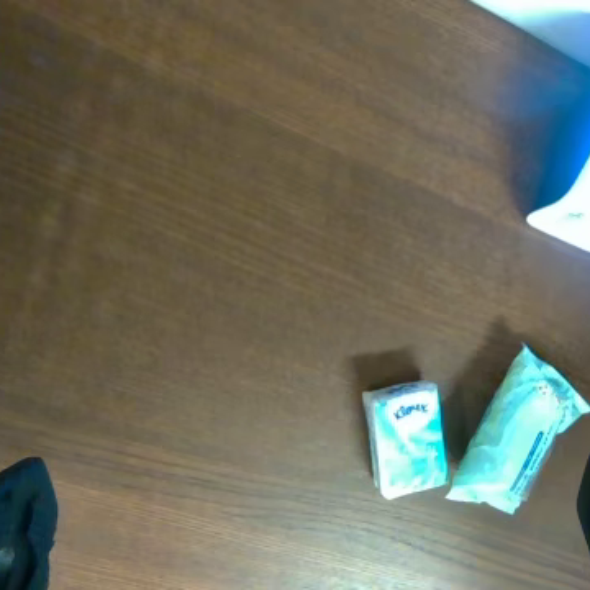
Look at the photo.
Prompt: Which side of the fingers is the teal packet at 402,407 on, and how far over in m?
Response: Right 0.057 metres

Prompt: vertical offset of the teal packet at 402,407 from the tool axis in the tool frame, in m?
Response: Down 0.165 metres

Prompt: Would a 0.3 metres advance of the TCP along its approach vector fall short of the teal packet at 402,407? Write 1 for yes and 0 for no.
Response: 0

